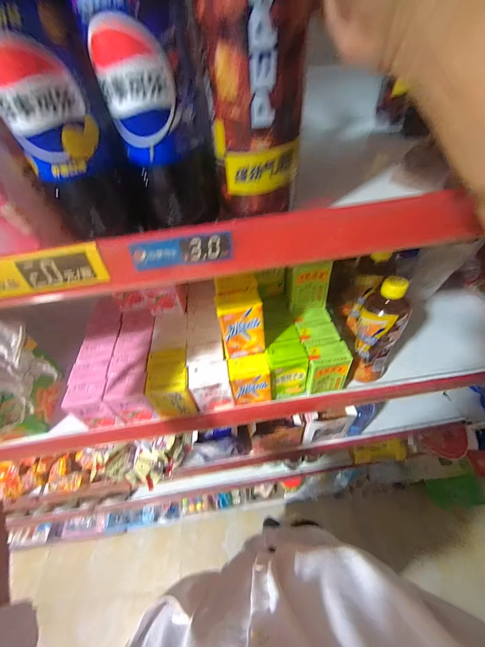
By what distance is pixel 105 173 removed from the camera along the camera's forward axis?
7.39 inches

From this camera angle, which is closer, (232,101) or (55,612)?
(232,101)

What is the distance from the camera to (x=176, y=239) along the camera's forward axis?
20.7cm

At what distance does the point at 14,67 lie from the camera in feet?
0.451

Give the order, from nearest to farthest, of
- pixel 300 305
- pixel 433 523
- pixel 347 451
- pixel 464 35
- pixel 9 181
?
pixel 464 35, pixel 9 181, pixel 300 305, pixel 347 451, pixel 433 523

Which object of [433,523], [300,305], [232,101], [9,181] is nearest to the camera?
[232,101]

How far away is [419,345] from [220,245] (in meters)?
0.559

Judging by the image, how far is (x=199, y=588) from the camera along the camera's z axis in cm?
25.6

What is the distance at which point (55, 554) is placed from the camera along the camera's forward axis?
3.415 feet

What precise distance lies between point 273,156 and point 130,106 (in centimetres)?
9.1

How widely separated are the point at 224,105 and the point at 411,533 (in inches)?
59.97

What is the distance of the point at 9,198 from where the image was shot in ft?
0.597

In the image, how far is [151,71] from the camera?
0.144 metres

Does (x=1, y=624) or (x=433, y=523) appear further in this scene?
(x=433, y=523)

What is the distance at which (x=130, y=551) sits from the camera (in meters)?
1.151

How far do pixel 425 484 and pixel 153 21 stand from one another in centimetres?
141.9

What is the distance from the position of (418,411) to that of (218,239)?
36.30 inches

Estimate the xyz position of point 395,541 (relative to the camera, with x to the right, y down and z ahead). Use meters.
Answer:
(0.649, 0.925, 1.115)

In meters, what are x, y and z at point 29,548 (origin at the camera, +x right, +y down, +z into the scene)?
(-0.806, 0.849, 0.994)

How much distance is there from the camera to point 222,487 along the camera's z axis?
0.949 meters

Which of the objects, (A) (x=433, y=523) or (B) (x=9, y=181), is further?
(A) (x=433, y=523)

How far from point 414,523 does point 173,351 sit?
50.25 inches

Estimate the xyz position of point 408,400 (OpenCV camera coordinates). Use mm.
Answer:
(547, 254, 865)
